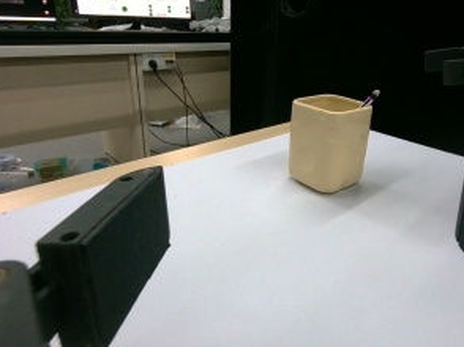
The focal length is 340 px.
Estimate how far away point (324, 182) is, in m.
0.429
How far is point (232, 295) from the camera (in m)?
0.271
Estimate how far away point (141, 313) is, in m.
0.248
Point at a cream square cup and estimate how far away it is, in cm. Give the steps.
Pixel: (330, 122)
Edges: (291, 138), (365, 148)
Size in pixels = √((365 - 291)² + (148 - 138)²) = 75 px
Physical size ≈ 9.4 cm
Distance from the camera = focal length × physical size / size in pixels = 340 × 9.4 / 75 = 42.6 cm
